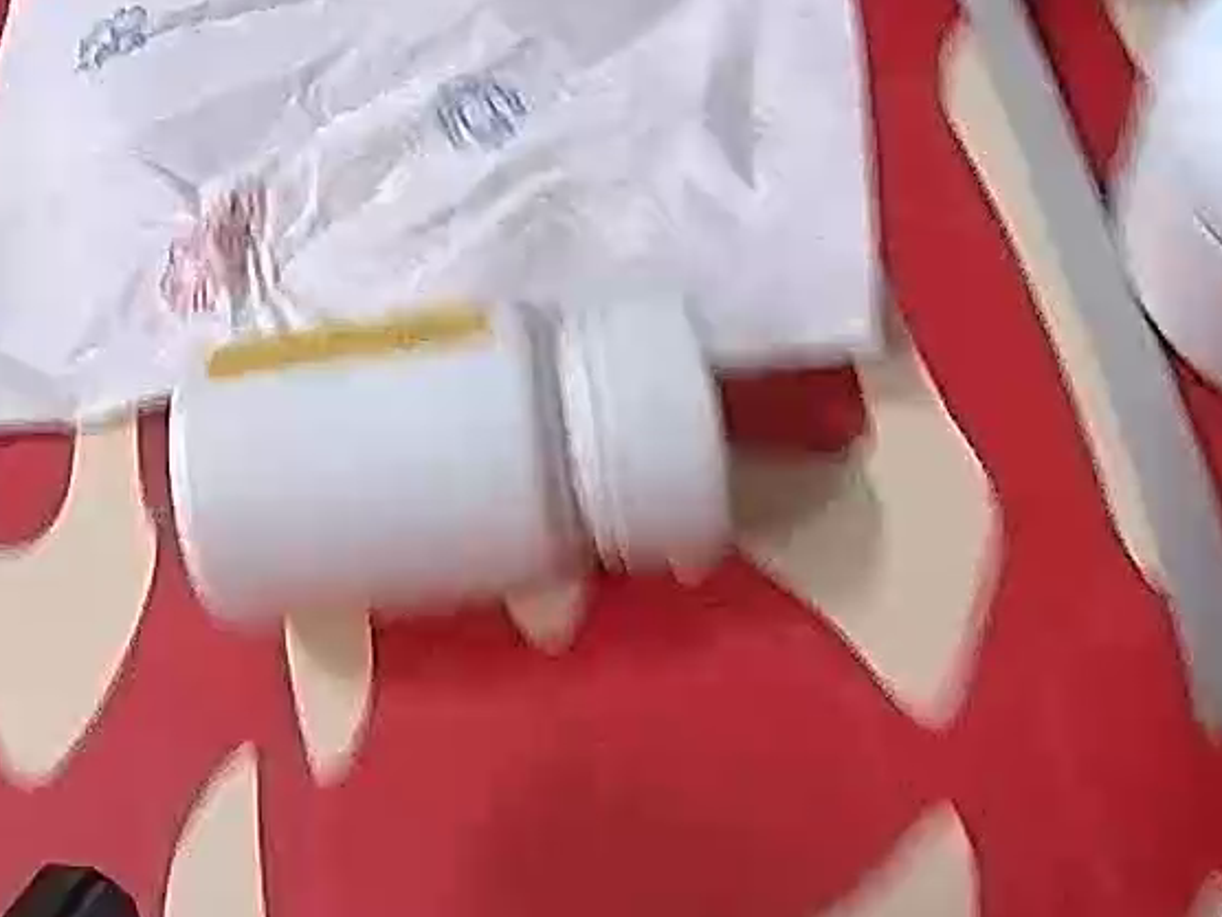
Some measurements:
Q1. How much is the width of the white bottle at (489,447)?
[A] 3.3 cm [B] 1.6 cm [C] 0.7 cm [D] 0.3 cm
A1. A

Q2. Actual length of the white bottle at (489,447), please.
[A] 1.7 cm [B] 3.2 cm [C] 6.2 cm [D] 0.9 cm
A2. C

